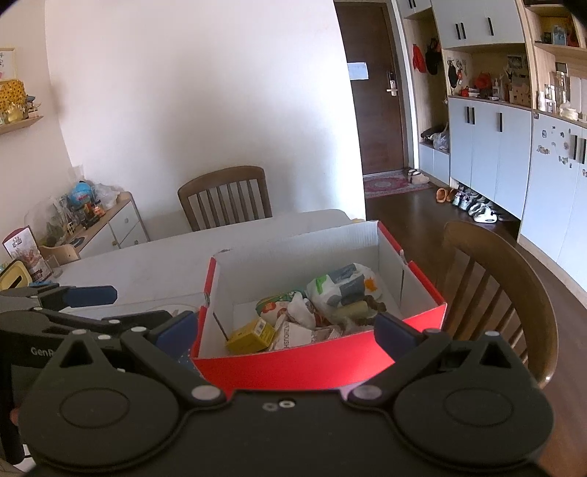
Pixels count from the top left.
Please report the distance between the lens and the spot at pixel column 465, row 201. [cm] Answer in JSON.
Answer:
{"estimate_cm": 203.2}
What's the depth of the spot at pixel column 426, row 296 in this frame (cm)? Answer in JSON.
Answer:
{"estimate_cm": 29.0}
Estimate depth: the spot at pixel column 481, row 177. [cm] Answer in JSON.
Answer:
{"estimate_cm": 179.8}
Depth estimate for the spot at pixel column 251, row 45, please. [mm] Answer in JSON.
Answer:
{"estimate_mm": 1035}
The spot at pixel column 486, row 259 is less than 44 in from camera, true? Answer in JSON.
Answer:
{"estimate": true}
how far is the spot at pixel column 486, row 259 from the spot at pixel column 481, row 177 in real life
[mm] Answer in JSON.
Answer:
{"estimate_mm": 1894}
